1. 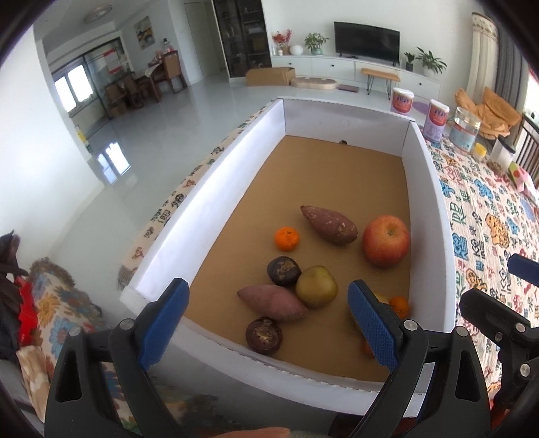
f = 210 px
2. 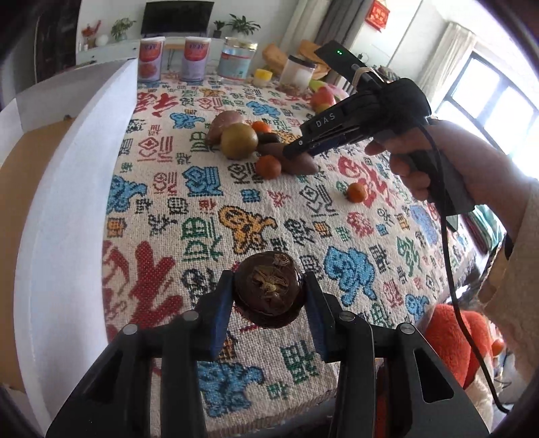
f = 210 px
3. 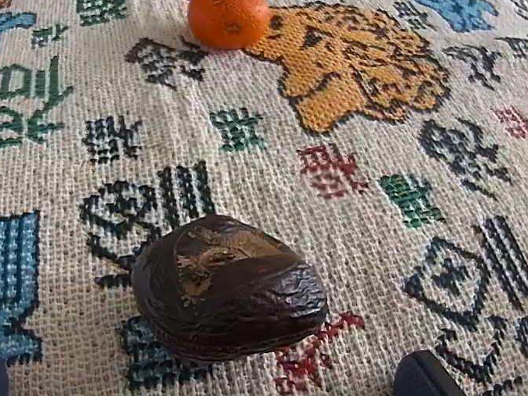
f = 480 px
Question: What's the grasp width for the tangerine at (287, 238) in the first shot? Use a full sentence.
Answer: Width-wise, the tangerine at (287, 238) in the first shot comes in at 34 mm.

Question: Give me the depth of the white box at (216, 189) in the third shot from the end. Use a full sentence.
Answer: The z-distance from the camera to the white box at (216, 189) in the third shot from the end is 278 mm.

